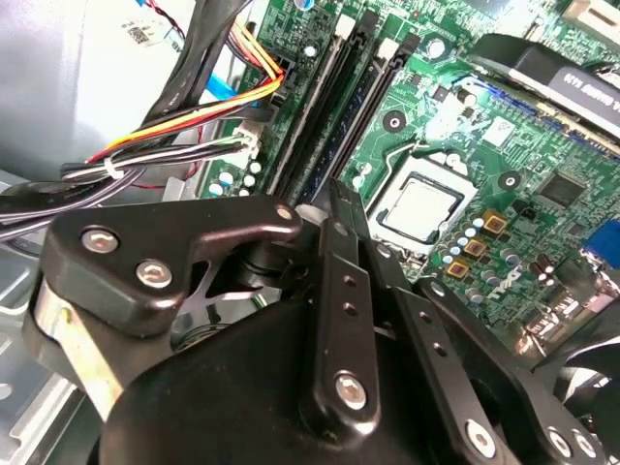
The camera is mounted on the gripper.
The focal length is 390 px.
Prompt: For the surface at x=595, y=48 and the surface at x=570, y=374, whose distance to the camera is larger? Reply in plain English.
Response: Out of the surface at x=595, y=48 and the surface at x=570, y=374, the one further from the camera is the surface at x=570, y=374.

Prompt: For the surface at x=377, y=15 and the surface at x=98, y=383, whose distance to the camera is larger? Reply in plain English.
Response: Out of the surface at x=377, y=15 and the surface at x=98, y=383, the one further from the camera is the surface at x=377, y=15.

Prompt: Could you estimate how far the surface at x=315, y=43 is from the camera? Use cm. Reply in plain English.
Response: The surface at x=315, y=43 appears at a camera distance of 18.2 centimetres.

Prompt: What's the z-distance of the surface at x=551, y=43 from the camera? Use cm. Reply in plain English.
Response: The estimated depth of the surface at x=551, y=43 from the camera is 17.7 centimetres.

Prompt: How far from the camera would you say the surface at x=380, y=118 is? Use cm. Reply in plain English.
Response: The range from the camera to the surface at x=380, y=118 is 20.0 centimetres.

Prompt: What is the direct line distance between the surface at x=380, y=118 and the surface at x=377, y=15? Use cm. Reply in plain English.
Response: The actual distance between the surface at x=380, y=118 and the surface at x=377, y=15 is close to 5.2 centimetres.

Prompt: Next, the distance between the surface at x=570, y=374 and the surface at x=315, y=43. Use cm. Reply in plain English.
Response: Measured in 3D, the distance from the surface at x=570, y=374 to the surface at x=315, y=43 is 22.0 centimetres.

